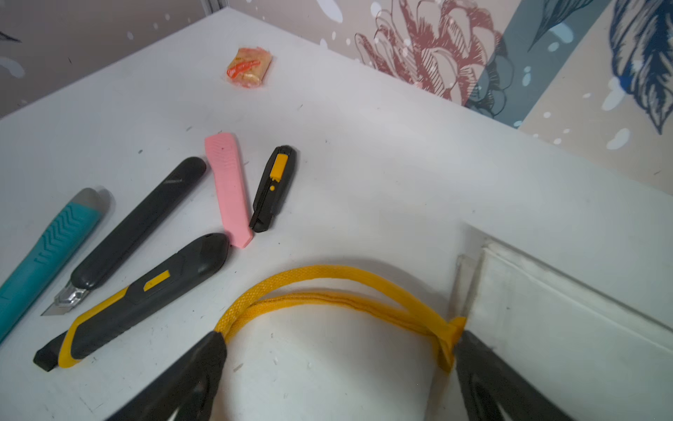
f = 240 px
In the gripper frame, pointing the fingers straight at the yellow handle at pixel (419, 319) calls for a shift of 70 mm to the right and 82 mm down.
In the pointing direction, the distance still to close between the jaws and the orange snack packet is 330 mm.
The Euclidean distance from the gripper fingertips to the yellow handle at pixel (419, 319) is 134 mm.
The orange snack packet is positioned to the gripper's left.
